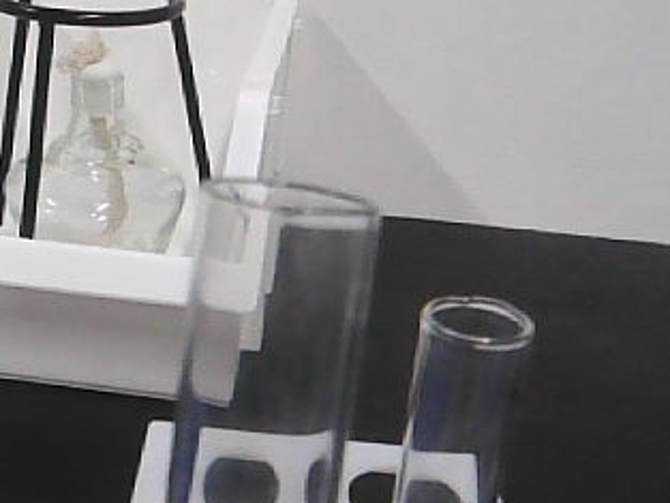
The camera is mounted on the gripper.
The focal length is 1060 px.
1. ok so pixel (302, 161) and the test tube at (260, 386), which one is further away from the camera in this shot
pixel (302, 161)
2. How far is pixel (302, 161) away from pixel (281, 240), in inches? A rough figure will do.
19 in
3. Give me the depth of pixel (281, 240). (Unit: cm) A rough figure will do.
10 cm
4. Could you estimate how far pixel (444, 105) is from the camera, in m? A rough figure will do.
0.57 m
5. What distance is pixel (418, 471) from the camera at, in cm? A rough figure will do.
16 cm
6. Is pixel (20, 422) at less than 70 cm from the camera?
yes
